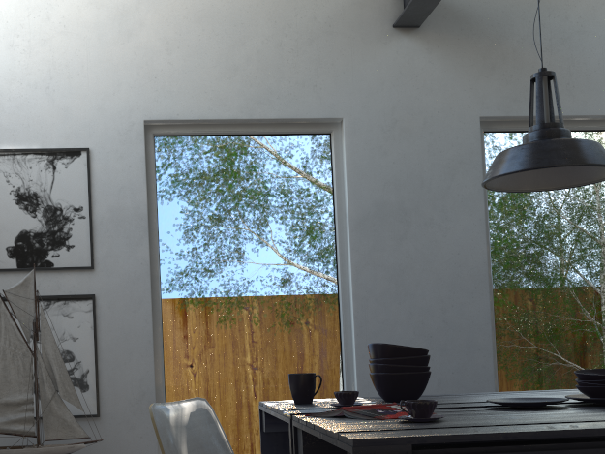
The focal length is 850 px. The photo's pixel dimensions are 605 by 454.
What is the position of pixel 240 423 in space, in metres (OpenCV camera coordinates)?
(-0.31, 0.96, 4.07)

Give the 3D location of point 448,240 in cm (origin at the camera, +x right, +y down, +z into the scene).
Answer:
(72, 7, 430)

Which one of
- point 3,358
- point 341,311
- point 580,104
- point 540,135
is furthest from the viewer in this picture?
point 580,104

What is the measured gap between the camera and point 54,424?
340 centimetres

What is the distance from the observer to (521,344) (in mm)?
4367

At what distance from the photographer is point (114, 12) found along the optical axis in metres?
4.18

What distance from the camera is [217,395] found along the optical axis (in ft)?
13.4

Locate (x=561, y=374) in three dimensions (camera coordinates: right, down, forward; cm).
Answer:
(131, 75, 438)

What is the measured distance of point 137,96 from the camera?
163 inches

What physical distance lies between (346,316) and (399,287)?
0.97ft

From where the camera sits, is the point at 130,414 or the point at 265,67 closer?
the point at 130,414

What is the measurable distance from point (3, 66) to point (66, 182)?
629 millimetres

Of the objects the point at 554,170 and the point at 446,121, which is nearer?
the point at 554,170

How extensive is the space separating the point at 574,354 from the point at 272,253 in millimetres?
1621

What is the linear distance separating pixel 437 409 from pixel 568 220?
2.26m

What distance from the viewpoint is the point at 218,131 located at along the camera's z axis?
13.9 feet

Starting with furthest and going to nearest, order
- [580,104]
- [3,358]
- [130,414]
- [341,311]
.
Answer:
[580,104], [341,311], [130,414], [3,358]

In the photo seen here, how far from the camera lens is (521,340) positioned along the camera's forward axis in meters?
4.37

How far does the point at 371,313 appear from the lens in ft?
13.7

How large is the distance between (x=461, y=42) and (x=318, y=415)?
8.64 feet

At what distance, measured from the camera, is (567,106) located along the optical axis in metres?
4.52

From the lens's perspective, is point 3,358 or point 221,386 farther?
point 221,386

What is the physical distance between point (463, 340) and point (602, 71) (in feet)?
5.14
